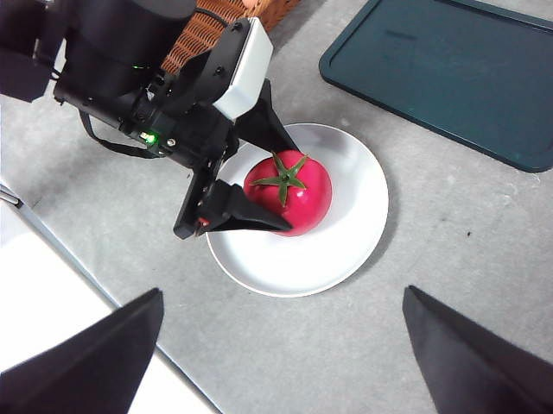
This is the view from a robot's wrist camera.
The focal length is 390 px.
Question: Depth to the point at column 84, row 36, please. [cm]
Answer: Looks like 21.6 centimetres.

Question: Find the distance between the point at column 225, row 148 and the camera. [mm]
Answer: The point at column 225, row 148 sits about 304 millimetres away.

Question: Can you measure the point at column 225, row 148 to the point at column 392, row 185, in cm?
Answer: Approximately 17.2 centimetres.

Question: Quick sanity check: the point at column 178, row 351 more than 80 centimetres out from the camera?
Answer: no

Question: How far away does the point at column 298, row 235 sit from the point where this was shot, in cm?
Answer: Depth: 38.3 centimetres.

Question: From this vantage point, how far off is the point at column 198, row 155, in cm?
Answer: I'd say 28.3 centimetres.

